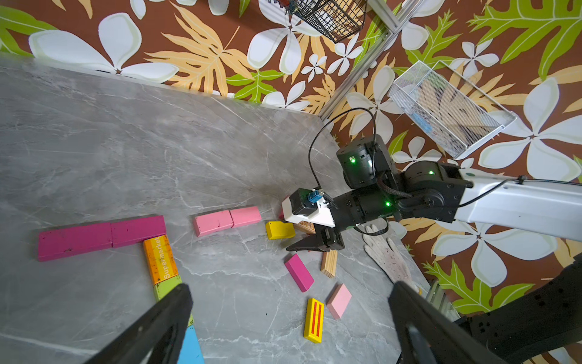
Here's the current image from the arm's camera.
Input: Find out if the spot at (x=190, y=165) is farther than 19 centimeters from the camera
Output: yes
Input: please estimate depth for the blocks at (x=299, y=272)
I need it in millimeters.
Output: 389 millimeters
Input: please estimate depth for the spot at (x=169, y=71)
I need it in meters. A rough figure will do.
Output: 0.49 meters
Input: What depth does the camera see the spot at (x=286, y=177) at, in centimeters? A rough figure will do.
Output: 54 centimeters
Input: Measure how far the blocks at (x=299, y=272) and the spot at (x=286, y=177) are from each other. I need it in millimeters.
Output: 232 millimeters
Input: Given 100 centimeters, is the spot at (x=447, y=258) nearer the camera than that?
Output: yes
